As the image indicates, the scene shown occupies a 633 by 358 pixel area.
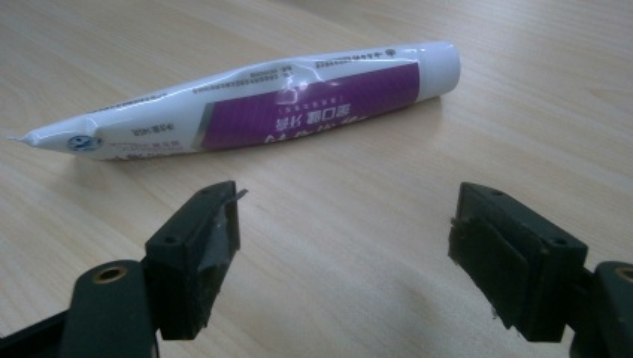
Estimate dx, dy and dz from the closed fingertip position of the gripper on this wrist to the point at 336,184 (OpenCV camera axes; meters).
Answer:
(0.001, -0.006, 0.042)

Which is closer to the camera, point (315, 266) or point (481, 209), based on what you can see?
point (481, 209)

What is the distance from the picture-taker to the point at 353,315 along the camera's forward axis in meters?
0.123

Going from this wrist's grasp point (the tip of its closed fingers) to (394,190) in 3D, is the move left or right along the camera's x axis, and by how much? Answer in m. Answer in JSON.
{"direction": "right", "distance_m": 0.028}

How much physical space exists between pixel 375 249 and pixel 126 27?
23.3 cm

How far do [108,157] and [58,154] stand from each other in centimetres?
4.6

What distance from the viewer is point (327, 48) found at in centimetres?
21.0

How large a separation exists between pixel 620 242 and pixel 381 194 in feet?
0.327

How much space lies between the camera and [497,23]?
0.219 m

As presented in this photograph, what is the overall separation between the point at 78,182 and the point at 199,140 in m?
0.067

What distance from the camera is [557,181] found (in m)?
0.152

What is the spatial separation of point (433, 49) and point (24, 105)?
0.233 metres

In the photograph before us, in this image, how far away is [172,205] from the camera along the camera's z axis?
151mm

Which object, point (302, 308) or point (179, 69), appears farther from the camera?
point (179, 69)

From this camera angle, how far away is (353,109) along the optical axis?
0.521 ft

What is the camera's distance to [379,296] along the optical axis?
126 mm

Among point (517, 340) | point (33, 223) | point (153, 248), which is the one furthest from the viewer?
point (33, 223)

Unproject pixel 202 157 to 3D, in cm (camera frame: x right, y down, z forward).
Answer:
(-5.7, -1.2, 16.5)

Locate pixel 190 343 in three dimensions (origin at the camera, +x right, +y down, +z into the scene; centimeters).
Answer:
(-4.4, 5.8, 11.4)

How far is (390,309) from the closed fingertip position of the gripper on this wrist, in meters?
0.047

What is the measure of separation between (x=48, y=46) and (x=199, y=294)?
9.73 inches

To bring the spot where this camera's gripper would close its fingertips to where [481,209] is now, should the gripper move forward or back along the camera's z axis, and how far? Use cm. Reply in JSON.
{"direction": "back", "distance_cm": 2.9}

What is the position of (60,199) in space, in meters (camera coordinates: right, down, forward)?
(-0.122, 0.009, 0.154)

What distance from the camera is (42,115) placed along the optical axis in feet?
0.608

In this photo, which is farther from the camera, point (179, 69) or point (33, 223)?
point (179, 69)

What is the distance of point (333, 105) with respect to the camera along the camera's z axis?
0.507ft

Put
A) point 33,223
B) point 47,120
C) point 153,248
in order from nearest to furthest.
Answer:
point 153,248 < point 33,223 < point 47,120
